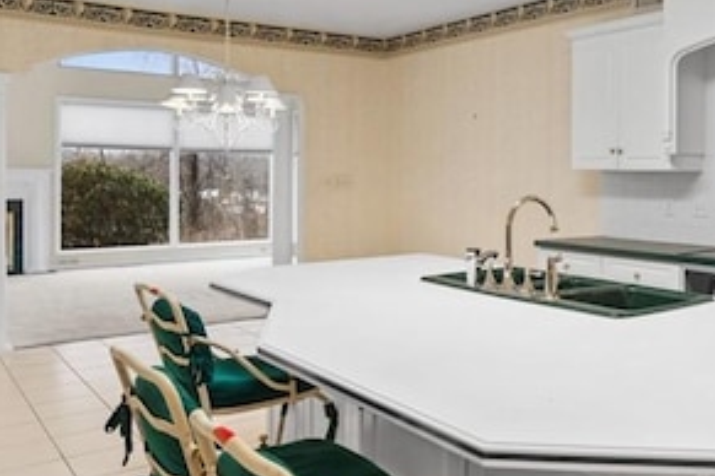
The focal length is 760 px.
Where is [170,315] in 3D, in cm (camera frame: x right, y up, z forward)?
(-58, -24, 267)

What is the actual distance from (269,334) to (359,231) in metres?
5.41

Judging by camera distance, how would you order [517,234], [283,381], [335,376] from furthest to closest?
[517,234]
[283,381]
[335,376]

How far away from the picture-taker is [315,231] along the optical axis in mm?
7263

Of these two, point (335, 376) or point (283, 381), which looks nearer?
point (335, 376)

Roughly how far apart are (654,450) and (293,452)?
111 centimetres

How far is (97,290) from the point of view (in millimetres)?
9192

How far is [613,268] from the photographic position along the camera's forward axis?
4.15 meters

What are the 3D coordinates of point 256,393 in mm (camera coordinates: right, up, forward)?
(-319, -519, 2753)

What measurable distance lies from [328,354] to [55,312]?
6.56m

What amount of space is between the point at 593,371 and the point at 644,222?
11.3 feet

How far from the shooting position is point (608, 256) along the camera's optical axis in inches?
165

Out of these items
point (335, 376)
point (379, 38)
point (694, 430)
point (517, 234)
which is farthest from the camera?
point (379, 38)

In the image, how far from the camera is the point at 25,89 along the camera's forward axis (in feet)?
35.4

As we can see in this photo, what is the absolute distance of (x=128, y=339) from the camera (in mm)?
6425

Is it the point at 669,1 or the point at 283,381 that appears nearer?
the point at 283,381

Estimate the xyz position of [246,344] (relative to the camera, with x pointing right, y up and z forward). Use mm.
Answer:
(-759, -757, 5895)

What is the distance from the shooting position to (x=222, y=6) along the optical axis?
6.10 meters

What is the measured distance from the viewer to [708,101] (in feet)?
13.7

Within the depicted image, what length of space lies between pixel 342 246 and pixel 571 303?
515 cm

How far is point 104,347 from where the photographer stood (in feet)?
20.5

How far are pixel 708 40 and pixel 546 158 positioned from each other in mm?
1979

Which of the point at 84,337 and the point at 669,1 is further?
the point at 84,337
